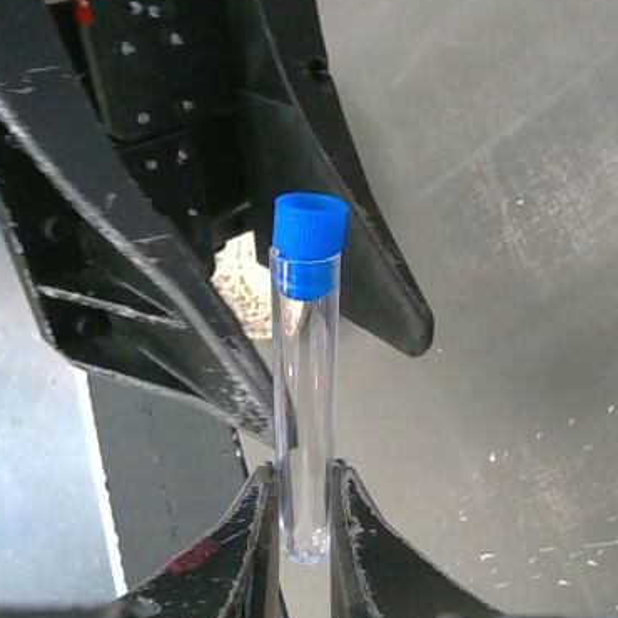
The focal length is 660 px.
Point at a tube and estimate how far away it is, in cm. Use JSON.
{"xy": [309, 221], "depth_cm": 10.9}
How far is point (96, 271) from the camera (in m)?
0.180
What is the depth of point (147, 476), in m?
0.407
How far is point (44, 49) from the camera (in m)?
0.140
